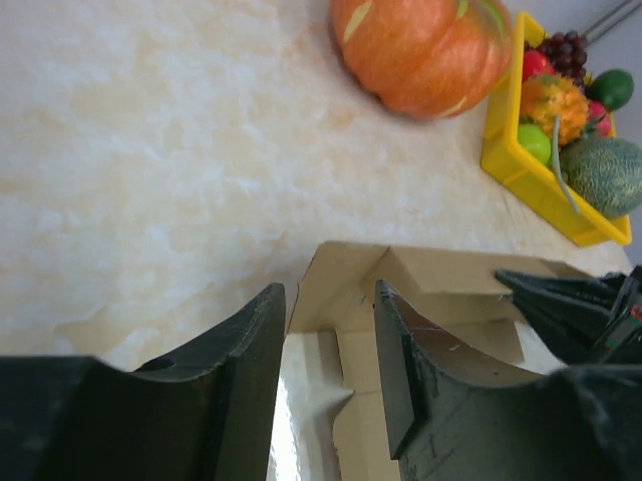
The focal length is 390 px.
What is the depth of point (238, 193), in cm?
33.0
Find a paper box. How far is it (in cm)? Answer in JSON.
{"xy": [451, 286], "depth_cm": 27.5}
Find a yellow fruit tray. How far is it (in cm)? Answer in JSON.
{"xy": [514, 167], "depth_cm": 50.3}
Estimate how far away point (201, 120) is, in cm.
33.8
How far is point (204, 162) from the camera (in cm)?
32.5
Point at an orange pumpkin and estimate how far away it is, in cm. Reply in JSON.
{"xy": [431, 55], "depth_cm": 38.2}
